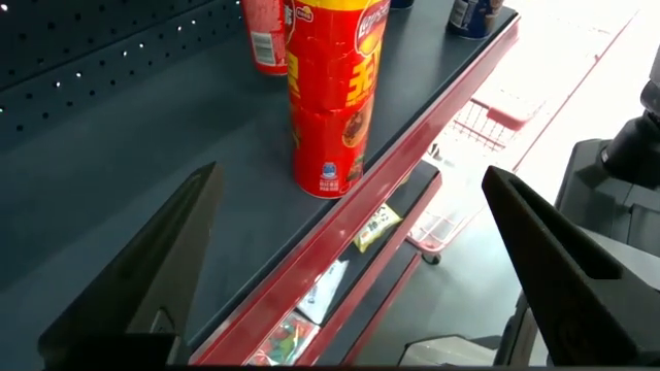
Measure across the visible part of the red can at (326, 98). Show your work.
Real span ≈ 6.1 cm
Endpoints: (290, 98), (372, 98)
Apparent span = 372 − 290 = 82 px
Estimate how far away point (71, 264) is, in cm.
26.3
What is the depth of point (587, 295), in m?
0.08
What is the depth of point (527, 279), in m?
0.10
